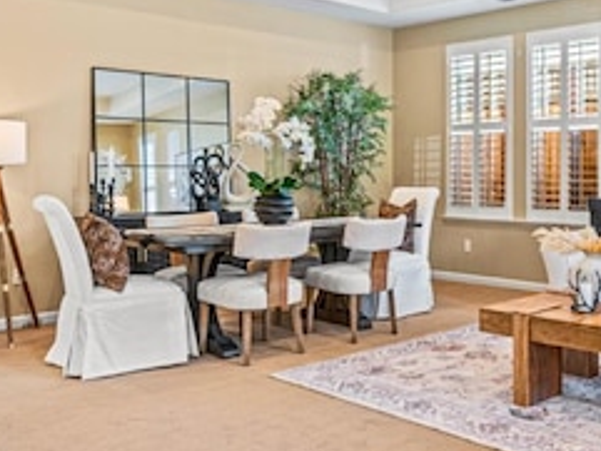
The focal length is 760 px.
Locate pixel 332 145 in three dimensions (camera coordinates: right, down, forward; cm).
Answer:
(34, -77, 738)

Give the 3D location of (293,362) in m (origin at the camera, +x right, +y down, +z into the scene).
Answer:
(-0.01, 0.84, 4.88)

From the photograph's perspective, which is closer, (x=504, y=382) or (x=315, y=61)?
(x=504, y=382)

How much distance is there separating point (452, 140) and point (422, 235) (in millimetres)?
1828

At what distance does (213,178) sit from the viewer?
692 centimetres

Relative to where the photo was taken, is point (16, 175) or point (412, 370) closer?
point (412, 370)

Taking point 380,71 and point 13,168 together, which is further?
point 380,71

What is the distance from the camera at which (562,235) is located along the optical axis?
3.63 metres

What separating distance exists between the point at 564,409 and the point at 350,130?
172 inches

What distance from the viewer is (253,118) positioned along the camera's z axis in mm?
5452

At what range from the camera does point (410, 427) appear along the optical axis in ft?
11.6

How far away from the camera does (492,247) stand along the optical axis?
740cm

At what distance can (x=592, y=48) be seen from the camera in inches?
249

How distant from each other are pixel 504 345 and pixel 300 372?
1.37 meters

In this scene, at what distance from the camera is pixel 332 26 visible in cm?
790

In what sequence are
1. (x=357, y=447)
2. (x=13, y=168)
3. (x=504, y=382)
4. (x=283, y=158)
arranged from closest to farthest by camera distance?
(x=357, y=447)
(x=504, y=382)
(x=13, y=168)
(x=283, y=158)

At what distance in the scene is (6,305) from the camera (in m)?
5.78

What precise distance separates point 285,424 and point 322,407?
0.29m

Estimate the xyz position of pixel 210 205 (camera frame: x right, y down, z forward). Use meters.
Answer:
(-0.70, -0.18, 6.83)

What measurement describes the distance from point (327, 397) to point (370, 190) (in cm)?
449

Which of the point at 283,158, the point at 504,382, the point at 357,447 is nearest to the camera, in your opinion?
the point at 357,447

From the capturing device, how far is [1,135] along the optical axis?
5743 mm

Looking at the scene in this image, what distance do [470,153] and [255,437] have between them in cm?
475
